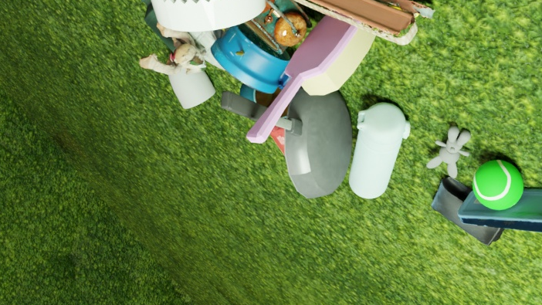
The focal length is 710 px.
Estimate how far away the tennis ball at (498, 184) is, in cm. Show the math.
Edges: (472, 184), (524, 184)
Real size parallel to the image plane ≈ 6.8 cm
Apparent size = 524 - 472 = 52 px
Distance = focal length × real size / apparent size = 710 × 6.8 / 52 = 92.8 cm
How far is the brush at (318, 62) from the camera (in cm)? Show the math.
Edges: (352, 24), (259, 143)
Real size parallel to the image plane ≈ 19.2 cm
Apparent size = √((352 - 259)² + (143 - 24)²) = 151 px
Distance = focal length × real size / apparent size = 710 × 19.2 / 151 = 90.3 cm
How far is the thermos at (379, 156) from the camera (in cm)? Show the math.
Edges: (386, 102), (372, 198)
Real size parallel to the image plane ≈ 15.0 cm
Apparent size = √((386 - 372)² + (198 - 102)²) = 97 px
Distance = focal length × real size / apparent size = 710 × 15.0 / 97 = 109.8 cm
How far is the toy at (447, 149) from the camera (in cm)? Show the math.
Edges: (467, 129), (448, 175)
Real size parallel to the image plane ≈ 6.9 cm
Apparent size = √((467 - 448)² + (175 - 129)²) = 50 px
Distance = focal length × real size / apparent size = 710 × 6.9 / 50 = 98.0 cm
